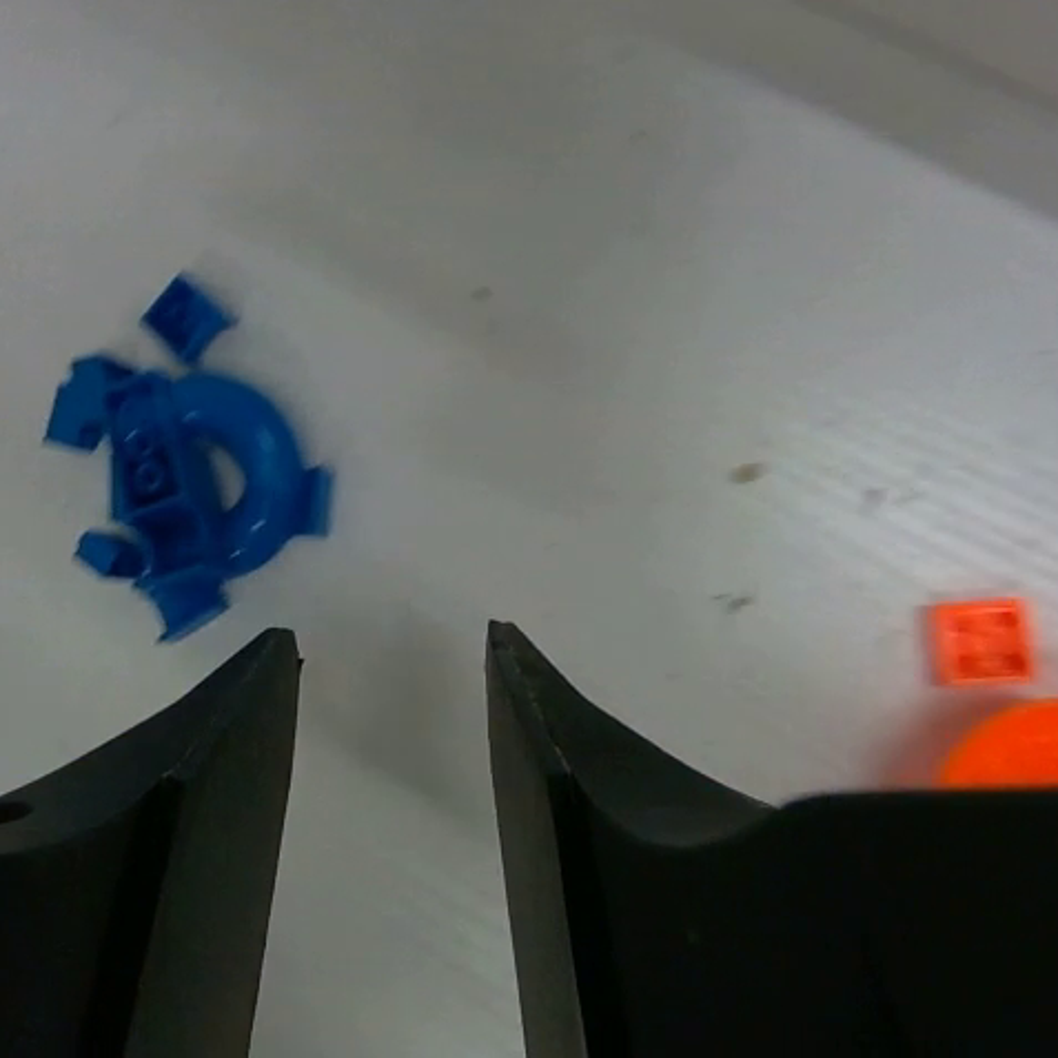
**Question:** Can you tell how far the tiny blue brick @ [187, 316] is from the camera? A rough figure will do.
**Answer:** The tiny blue brick @ [187, 316] sits about 21 cm away.

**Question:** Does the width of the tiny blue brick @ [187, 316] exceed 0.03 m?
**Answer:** no

